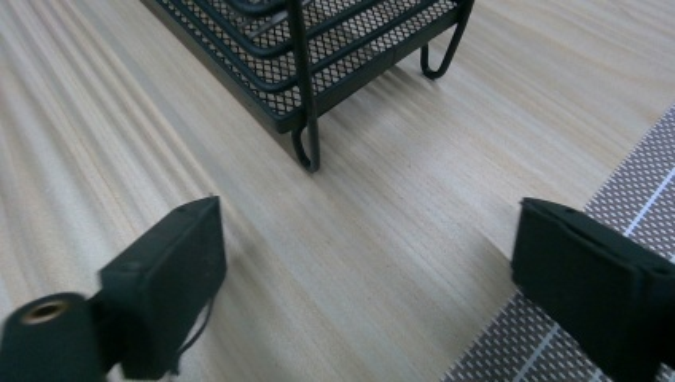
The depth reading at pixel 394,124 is 0.13 metres.
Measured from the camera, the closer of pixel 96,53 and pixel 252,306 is pixel 252,306.
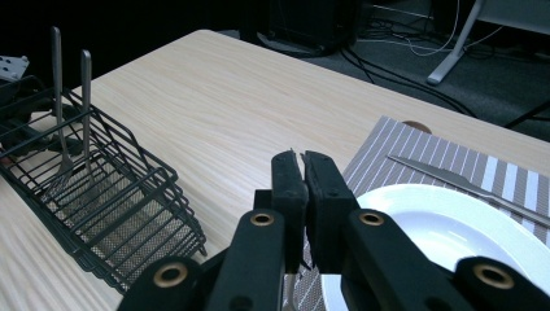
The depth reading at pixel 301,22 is 1.74 metres.
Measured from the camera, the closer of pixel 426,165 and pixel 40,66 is pixel 426,165.
